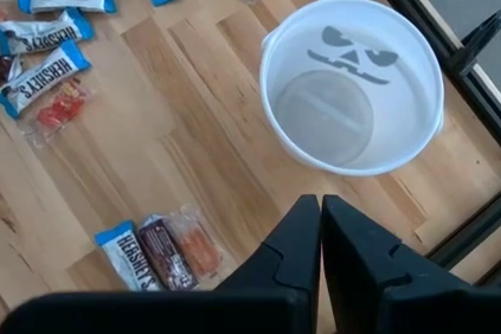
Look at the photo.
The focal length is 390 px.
The round white plastic cup seen at (353, 103): left or right of the hand? Right.
Along the line the hand is pointing, how far ahead of the fingertips does the round white plastic cup seen at (353, 103) lie? Around 31.4 centimeters to go.
